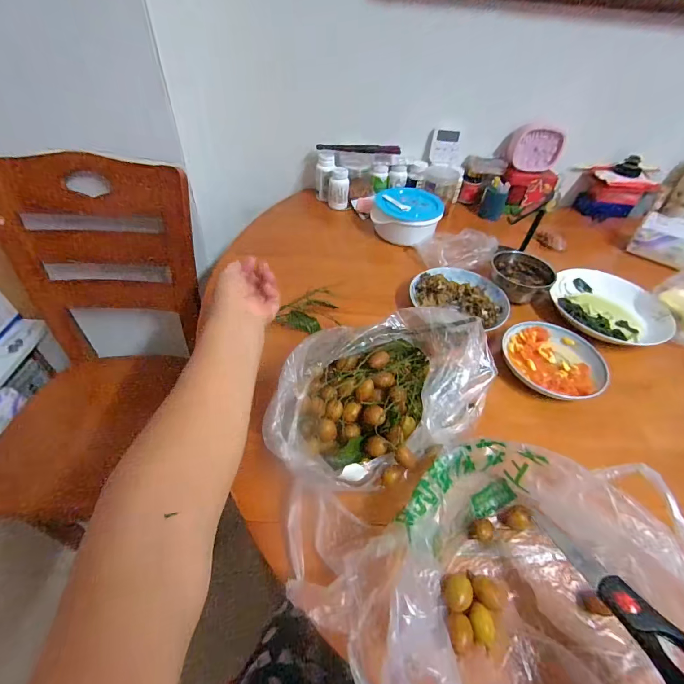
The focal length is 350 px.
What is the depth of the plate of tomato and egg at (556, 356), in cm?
55.7
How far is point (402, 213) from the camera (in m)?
0.764
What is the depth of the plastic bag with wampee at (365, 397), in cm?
41.0
